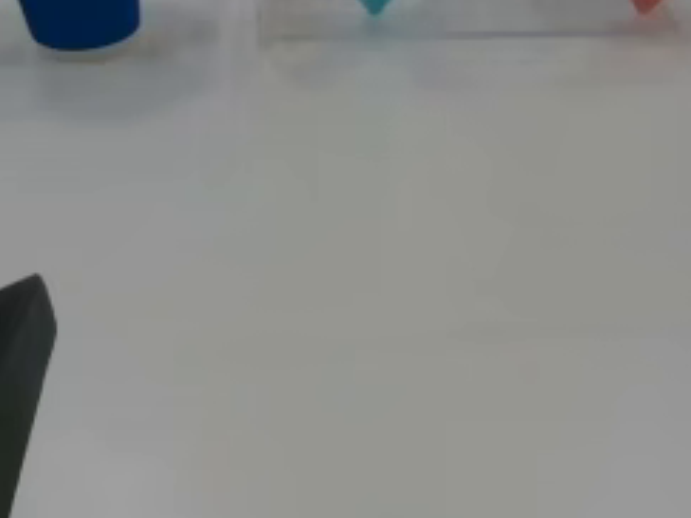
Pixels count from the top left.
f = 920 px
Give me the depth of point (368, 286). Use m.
It's roughly 0.350 m from the lens.
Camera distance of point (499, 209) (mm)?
Looks like 389 mm.
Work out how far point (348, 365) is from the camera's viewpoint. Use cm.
About 31.6 cm from the camera.
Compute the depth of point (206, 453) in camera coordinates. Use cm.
Point (206, 453) sits about 28.6 cm away.
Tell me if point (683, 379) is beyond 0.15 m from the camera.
Yes.
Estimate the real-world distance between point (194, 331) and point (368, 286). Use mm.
68 mm or so.
